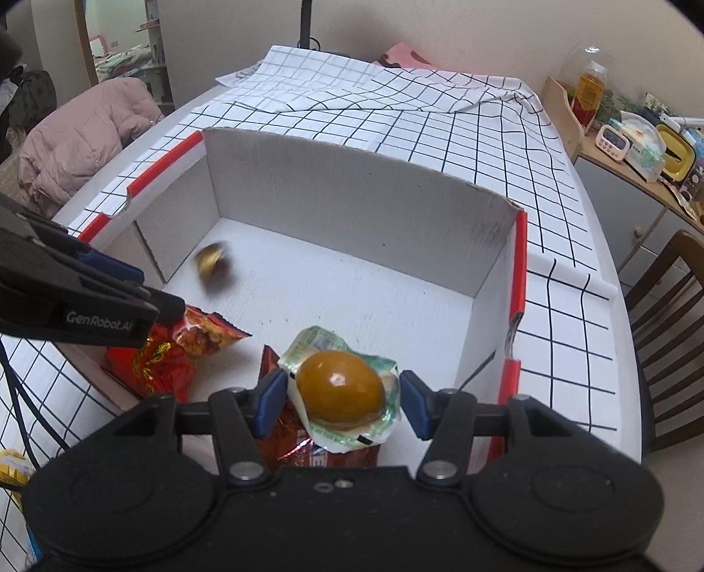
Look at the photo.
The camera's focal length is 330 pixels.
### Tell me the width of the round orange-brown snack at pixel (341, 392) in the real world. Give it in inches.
1.3 in wide.

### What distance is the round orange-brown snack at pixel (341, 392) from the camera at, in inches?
5.1 in, roughly.

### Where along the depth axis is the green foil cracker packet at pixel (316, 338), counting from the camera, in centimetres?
15.3 cm or so.

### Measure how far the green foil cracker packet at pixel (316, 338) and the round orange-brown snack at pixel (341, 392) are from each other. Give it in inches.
Just about 1.3 in.

